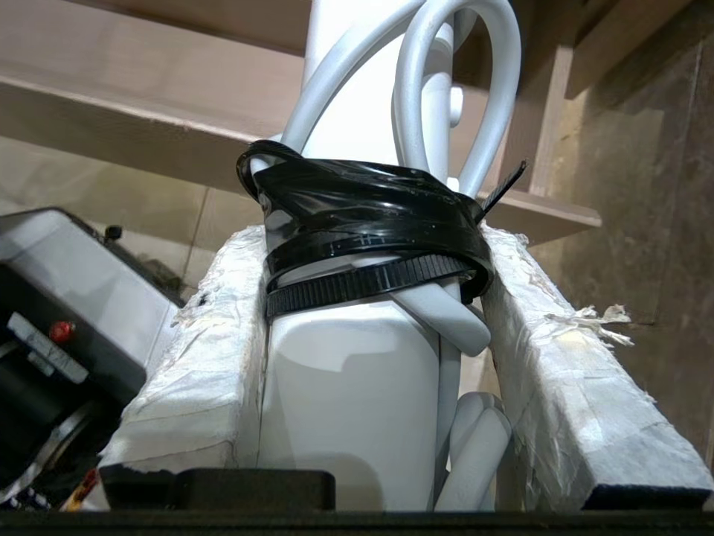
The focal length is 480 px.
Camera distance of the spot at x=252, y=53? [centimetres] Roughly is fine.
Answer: 64 centimetres.
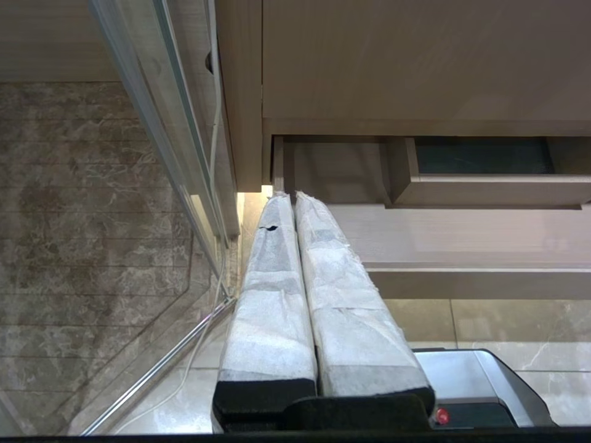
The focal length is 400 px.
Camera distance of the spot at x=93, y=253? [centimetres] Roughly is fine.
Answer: 105 centimetres.
